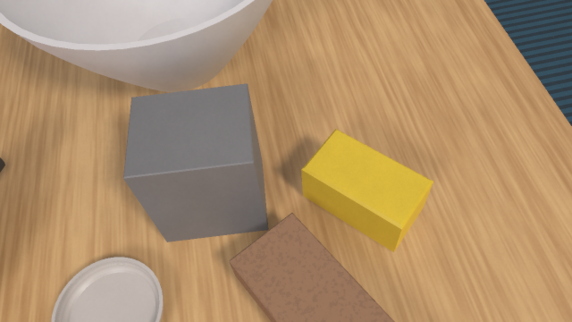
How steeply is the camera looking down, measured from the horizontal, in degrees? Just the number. 57
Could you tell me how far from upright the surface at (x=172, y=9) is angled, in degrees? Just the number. 36
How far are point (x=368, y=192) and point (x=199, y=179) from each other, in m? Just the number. 0.087
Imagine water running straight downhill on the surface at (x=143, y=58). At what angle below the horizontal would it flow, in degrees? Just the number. 67
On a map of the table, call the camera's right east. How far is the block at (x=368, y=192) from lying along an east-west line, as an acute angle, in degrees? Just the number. 37
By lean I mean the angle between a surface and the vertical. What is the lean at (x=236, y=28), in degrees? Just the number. 25
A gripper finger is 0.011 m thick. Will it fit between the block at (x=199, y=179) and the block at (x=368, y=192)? Yes.
